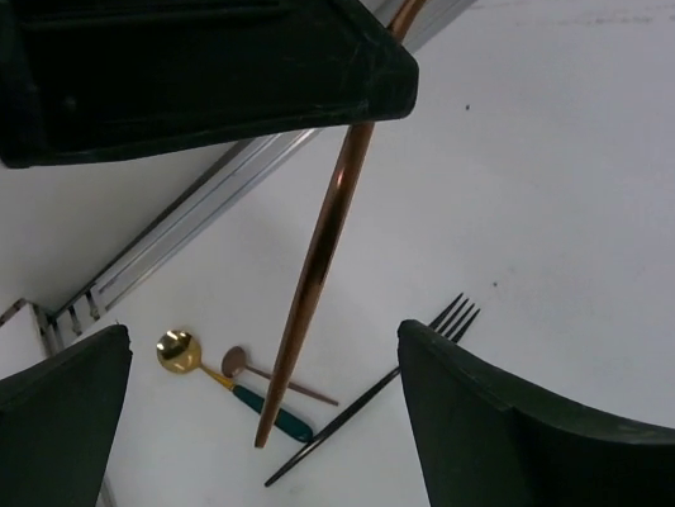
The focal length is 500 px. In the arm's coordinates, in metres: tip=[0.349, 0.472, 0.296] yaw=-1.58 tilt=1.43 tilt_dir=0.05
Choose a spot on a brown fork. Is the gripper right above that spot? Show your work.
Brown fork: pixel (454, 321)
Going straight down, the gripper lands at: (426, 468)
Error right in the image ≈ 0.039 m
Error up in the image ≈ 0.103 m
Image right, in the arm's axes = (cos(yaw), sin(yaw)) = (cos(-1.58), sin(-1.58)) = (-0.009, -1.000)
Image up, in the arm's axes = (-sin(yaw), cos(yaw)) = (1.000, -0.009)
Move = error right × image right + error up × image up = 0.039 × (-0.009, -1.000) + 0.103 × (1.000, -0.009) = (0.103, -0.040) m
Target = tip + move = (0.349, 0.472) + (0.103, -0.040) = (0.452, 0.432) m
Length of the move = √(0.103² + (-0.040)²) = 0.110 m
Lined up (within 0.02 m)? 0.110 ≥ 0.02, so no
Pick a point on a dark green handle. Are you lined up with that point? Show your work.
Dark green handle: pixel (288, 422)
Going straight down, the gripper lands at: (426, 468)
Error right in the image ≈ -0.103 m
Error up in the image ≈ 0.043 m
Image right, in the arm's axes = (cos(yaw), sin(yaw)) = (cos(-1.58), sin(-1.58)) = (-0.009, -1.000)
Image up, in the arm's axes = (-sin(yaw), cos(yaw)) = (1.000, -0.009)
Move = error right × image right + error up × image up = -0.103 × (-0.009, -1.000) + 0.043 × (1.000, -0.009) = (0.044, 0.103) m
Target = tip + move = (0.349, 0.472) + (0.044, 0.103) = (0.393, 0.575) m
Length of the move = √(0.044² + 0.103²) = 0.112 m
Lined up (within 0.02 m)? 0.112 ≥ 0.02, so no
